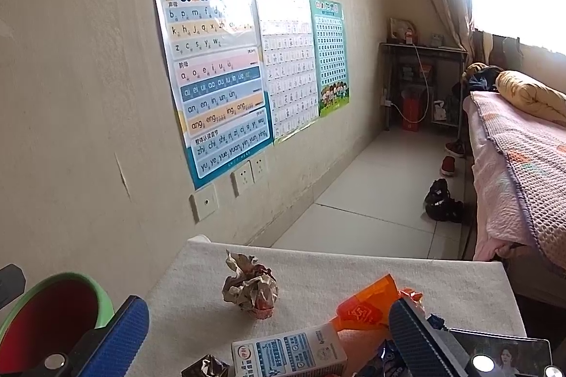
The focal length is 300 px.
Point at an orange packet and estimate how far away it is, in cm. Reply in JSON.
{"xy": [367, 307], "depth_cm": 29.0}
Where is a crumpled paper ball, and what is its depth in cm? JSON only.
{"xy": [250, 290], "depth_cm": 33.6}
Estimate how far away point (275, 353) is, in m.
0.28
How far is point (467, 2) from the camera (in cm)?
152.4
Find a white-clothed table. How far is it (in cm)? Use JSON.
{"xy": [190, 318], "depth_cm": 37.6}
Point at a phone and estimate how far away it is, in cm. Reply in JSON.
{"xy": [504, 356], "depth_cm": 23.7}
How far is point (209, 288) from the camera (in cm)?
42.1
